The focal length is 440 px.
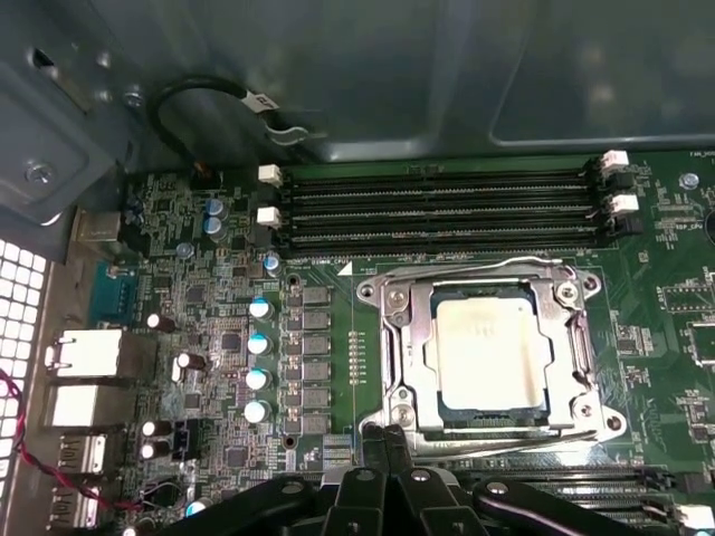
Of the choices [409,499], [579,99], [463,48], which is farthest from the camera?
[579,99]

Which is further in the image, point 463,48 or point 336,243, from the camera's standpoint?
point 336,243

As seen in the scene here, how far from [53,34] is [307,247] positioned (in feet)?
0.362

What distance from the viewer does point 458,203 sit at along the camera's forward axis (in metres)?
0.196

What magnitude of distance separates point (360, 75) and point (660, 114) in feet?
0.416

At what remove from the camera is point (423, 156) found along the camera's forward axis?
0.207 m

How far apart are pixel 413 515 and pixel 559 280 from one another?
0.123 m

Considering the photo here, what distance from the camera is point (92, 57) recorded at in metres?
0.140

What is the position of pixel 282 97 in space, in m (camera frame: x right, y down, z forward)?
(-0.029, -0.068, 0.170)

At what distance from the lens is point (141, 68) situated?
0.149m

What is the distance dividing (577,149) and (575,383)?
0.105 m

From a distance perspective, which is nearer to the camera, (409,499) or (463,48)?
(409,499)

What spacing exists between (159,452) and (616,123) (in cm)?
22.8

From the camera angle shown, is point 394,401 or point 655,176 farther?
point 655,176

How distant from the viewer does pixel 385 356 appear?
0.178 meters

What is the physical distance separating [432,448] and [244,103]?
15.1cm

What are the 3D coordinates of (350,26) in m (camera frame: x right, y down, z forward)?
(-0.002, -0.078, 0.138)

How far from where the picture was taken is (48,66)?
0.412 feet

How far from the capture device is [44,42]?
0.124 metres

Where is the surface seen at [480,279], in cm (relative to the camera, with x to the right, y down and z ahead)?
(5.1, 0.3, 18.4)

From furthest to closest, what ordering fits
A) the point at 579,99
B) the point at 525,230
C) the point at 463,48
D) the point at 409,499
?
the point at 525,230, the point at 579,99, the point at 463,48, the point at 409,499

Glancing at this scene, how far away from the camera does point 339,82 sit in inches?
6.39

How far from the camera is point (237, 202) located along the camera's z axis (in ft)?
0.673
